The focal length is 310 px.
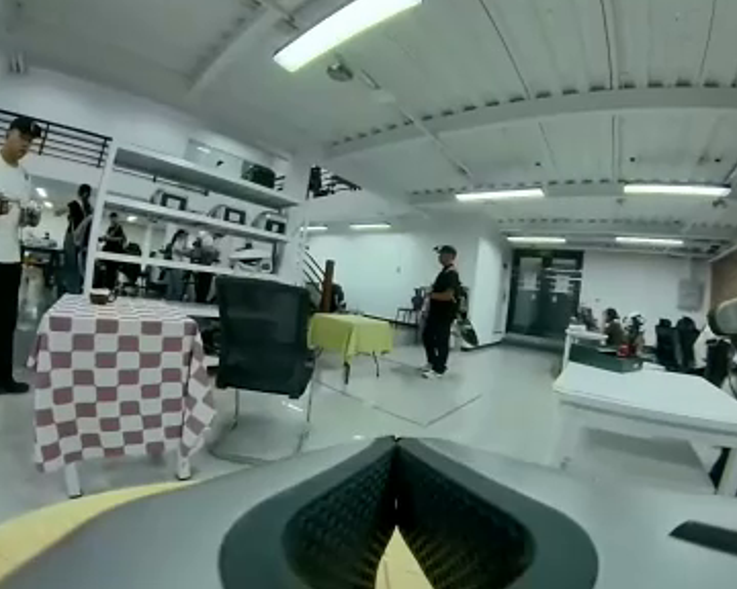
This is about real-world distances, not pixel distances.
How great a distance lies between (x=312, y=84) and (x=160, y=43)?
154.9 cm

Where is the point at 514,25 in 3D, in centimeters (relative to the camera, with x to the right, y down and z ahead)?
(101.2, -195.3, 164.2)

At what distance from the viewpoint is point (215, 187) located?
294.1cm

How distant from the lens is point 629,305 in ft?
14.84

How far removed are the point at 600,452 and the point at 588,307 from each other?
5.37 m

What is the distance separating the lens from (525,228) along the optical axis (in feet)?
18.01

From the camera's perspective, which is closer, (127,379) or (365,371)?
(127,379)

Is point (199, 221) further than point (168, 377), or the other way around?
point (199, 221)

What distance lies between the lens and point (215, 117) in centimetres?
309.4

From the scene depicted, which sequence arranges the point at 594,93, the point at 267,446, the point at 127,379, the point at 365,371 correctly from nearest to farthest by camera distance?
1. the point at 127,379
2. the point at 267,446
3. the point at 594,93
4. the point at 365,371

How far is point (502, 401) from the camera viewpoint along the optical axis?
3.09 metres

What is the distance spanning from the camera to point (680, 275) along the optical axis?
156.48 inches

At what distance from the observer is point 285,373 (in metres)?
1.60

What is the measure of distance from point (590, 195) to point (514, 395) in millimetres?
3143

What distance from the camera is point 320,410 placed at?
252.0 cm

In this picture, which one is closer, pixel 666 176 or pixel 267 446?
pixel 267 446

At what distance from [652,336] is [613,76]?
189.12 inches

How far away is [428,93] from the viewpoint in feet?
8.90

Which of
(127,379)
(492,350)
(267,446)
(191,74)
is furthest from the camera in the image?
(492,350)

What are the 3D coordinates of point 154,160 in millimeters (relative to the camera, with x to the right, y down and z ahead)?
(-1840, -1127, 2260)

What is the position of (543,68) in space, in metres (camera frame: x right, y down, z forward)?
(1.428, -1.911, 1.990)

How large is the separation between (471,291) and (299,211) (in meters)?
3.38

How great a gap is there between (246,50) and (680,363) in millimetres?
7002
